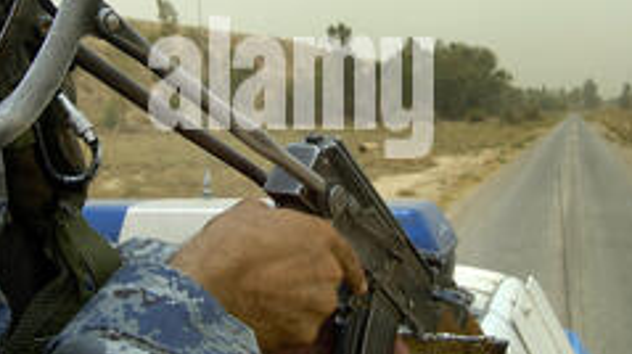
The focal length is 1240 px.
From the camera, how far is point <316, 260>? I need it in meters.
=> Its depth is about 0.950m.
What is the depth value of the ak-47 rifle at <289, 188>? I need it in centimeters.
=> About 104.6cm from the camera.
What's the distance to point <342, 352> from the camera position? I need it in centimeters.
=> Close to 112.4cm.
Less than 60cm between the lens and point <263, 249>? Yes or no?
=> No
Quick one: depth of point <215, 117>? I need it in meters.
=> I'd estimate 0.945m.
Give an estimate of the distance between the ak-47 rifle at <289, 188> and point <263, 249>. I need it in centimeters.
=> Roughly 13.7cm.
